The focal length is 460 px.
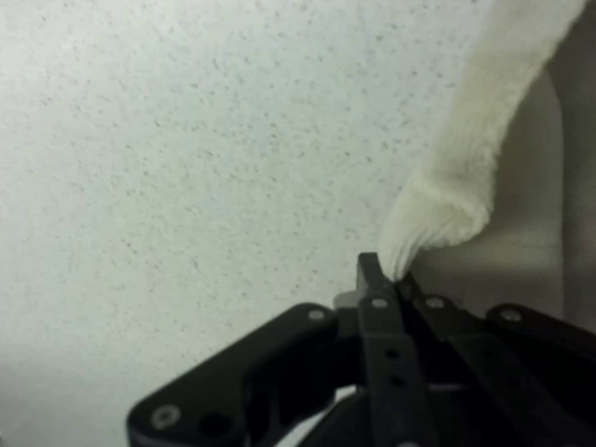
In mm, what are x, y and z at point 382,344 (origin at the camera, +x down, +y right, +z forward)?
(27, 19, 101)

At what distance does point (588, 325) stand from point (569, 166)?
0.207ft

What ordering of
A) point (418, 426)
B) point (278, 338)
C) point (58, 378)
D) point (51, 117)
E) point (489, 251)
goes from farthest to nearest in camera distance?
1. point (58, 378)
2. point (51, 117)
3. point (489, 251)
4. point (278, 338)
5. point (418, 426)

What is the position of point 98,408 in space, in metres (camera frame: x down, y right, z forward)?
(0.162, -0.174, 0.395)

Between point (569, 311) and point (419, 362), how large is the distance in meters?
0.113

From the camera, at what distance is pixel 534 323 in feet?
0.382

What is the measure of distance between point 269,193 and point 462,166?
10.1 centimetres

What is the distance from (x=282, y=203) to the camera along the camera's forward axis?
22.6cm

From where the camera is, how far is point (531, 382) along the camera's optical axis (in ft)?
0.293

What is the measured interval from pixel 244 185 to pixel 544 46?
14.1 centimetres

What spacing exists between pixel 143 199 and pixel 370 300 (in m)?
0.180

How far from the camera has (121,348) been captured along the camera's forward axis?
34.2 centimetres

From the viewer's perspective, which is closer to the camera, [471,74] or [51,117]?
[471,74]

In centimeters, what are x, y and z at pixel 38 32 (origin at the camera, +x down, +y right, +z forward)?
(-10.4, -14.2, 24.7)

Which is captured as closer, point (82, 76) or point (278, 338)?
point (278, 338)

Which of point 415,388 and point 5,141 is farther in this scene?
point 5,141

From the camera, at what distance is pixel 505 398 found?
84 millimetres

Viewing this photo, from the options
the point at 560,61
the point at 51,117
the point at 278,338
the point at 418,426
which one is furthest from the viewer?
the point at 51,117

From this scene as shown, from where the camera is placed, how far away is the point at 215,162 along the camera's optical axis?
9.17 inches

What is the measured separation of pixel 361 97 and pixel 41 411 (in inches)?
17.68

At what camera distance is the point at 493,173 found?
0.497ft

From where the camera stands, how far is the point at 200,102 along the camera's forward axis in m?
0.222

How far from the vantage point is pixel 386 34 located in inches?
6.83
